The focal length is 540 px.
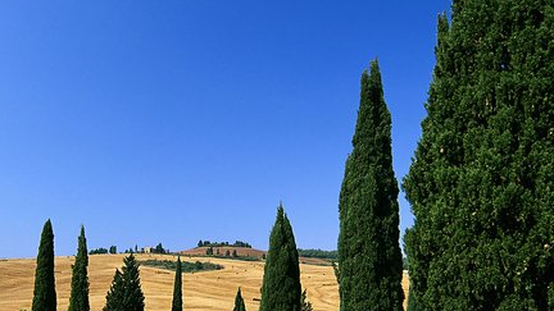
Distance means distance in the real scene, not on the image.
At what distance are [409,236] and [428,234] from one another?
1.47 m

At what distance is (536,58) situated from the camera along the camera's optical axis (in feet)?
34.2

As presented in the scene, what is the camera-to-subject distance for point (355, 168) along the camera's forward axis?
24.6 metres

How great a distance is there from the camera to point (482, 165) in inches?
410

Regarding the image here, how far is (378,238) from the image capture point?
76.3ft

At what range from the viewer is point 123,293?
5648cm

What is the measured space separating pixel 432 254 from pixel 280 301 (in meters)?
22.5

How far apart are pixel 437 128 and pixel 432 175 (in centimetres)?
109

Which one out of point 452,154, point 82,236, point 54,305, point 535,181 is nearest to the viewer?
point 535,181

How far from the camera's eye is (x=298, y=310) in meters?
32.7

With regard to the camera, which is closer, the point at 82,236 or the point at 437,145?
the point at 437,145

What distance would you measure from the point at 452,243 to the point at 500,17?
14.9ft

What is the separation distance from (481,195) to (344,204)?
50.7 ft

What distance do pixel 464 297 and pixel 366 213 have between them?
1305 cm

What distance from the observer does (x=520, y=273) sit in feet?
31.5

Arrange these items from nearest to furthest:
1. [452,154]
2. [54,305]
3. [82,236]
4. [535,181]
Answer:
[535,181], [452,154], [54,305], [82,236]

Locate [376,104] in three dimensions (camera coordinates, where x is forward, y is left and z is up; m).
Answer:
(25.45, -4.44, 2.28)

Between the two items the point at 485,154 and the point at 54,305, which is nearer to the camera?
the point at 485,154

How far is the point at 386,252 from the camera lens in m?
23.3

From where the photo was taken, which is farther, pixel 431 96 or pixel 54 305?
pixel 54 305

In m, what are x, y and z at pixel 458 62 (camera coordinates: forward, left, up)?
(12.17, -3.82, 1.96)

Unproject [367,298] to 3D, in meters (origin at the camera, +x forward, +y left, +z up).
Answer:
(22.61, -3.72, -6.02)

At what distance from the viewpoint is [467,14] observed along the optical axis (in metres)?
11.9
